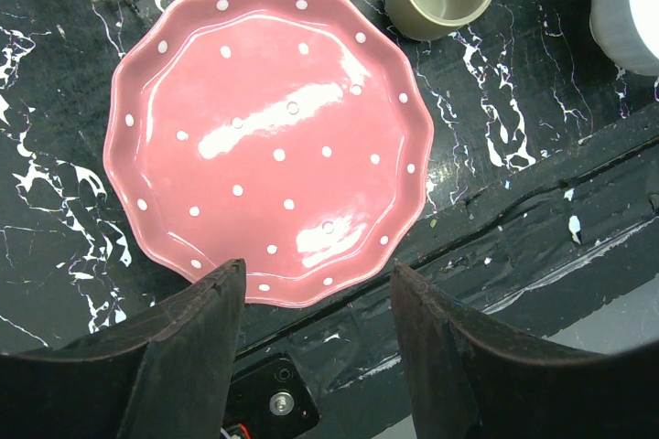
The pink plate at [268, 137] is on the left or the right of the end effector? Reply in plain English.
Left, judging by the image.
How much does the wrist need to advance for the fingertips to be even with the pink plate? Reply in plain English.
Still 11.8 cm.
